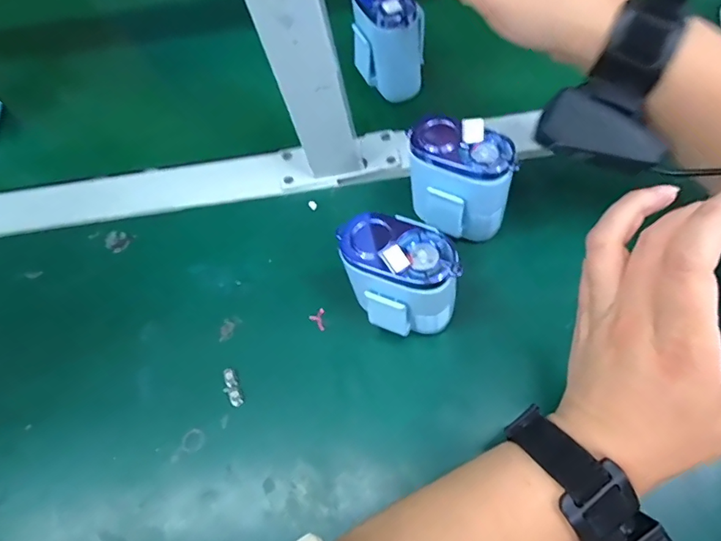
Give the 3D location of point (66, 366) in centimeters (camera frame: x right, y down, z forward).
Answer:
(-20.4, 6.7, 35.4)

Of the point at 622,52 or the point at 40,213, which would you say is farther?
the point at 40,213

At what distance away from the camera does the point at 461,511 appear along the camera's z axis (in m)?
0.219

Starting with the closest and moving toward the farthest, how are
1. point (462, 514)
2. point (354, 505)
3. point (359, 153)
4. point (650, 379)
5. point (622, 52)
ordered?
point (650, 379), point (462, 514), point (622, 52), point (354, 505), point (359, 153)

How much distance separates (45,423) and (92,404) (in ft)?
0.102

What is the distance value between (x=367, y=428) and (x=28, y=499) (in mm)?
218

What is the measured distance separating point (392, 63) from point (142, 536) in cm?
37.6

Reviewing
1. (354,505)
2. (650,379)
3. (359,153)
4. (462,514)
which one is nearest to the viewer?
(650,379)

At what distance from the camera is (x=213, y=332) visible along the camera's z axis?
1.154 feet

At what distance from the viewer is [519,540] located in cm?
20.7

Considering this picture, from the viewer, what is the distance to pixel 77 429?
13.23 inches

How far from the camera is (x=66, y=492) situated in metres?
0.325

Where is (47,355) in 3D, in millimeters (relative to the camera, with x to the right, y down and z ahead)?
(-219, 60, 358)

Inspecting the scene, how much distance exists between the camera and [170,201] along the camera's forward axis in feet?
1.334

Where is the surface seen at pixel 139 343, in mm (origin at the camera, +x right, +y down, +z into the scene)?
(-156, 52, 354)

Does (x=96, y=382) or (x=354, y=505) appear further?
(x=96, y=382)

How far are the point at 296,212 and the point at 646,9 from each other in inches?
10.37

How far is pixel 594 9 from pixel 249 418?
31.3 centimetres

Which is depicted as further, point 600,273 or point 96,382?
point 96,382

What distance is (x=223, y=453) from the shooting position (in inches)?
12.28

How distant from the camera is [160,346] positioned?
0.352 m

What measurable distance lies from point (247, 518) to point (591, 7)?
1.130ft

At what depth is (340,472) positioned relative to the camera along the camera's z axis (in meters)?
0.302
